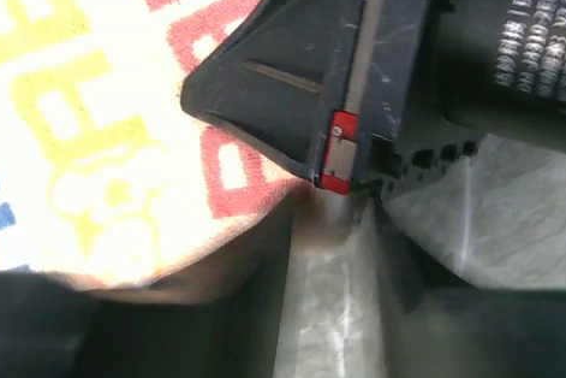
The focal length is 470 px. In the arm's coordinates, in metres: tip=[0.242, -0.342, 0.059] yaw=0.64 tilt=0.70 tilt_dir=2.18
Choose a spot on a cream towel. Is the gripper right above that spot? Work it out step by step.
Cream towel: at (78, 92)
Where the gripper would land: (335, 167)
Offset right in the image ≈ -0.100 m
Offset up in the image ≈ 0.030 m
Image right, in the arm's axes = (cos(yaw), sin(yaw)) = (cos(0.64), sin(0.64)) = (0.802, 0.597)
Image up, in the arm's axes = (-sin(yaw), cos(yaw)) = (-0.597, 0.802)
Move = offset right × image right + offset up × image up = -0.100 × (0.802, 0.597) + 0.030 × (-0.597, 0.802) = (-0.098, -0.036) m
Goal = tip + move = (0.242, -0.342) + (-0.098, -0.036) = (0.144, -0.378) m
Length of the move = √((-0.098)² + (-0.036)²) = 0.104 m
Lined up (within 0.02 m)? 0.104 ≥ 0.02, so no
